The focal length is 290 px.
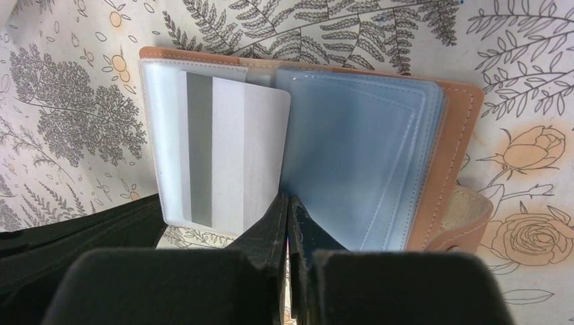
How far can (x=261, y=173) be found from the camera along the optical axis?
5.87 inches

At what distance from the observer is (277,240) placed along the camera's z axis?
0.284 ft

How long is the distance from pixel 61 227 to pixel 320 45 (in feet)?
0.54

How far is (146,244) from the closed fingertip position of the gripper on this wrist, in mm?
104

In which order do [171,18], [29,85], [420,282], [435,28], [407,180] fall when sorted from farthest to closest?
[29,85] > [171,18] > [407,180] > [435,28] > [420,282]

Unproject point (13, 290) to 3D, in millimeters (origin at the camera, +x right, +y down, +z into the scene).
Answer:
(-121, 55, 127)

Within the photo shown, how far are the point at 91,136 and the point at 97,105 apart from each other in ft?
0.09

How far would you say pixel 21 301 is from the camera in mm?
136

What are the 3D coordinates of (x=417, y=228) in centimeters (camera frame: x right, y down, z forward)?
(6.0, 2.9, 13.6)

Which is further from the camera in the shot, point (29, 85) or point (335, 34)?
point (29, 85)

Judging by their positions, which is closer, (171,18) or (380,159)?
(380,159)

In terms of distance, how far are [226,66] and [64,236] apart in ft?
0.41

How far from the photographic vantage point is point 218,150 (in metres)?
0.15

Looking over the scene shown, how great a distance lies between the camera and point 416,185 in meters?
0.13

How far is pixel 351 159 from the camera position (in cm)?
13.3

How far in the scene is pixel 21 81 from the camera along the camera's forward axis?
0.22 metres

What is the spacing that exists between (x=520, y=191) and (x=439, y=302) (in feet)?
0.38

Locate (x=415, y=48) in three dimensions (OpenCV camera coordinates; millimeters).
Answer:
(49, -45, 112)

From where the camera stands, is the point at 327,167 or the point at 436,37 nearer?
the point at 436,37

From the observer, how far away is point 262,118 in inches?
5.39

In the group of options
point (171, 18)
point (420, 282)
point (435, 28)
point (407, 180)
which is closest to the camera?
point (420, 282)

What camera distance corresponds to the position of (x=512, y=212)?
120mm

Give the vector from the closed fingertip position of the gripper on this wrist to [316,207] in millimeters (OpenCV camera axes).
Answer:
(14, 3, 0)

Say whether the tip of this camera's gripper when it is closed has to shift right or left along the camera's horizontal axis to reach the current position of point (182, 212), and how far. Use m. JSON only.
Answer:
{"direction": "left", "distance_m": 0.064}

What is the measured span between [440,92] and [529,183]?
0.05 meters

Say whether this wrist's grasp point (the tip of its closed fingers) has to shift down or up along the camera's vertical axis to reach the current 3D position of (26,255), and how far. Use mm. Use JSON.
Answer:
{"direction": "down", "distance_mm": 25}

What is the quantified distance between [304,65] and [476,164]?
0.274 feet
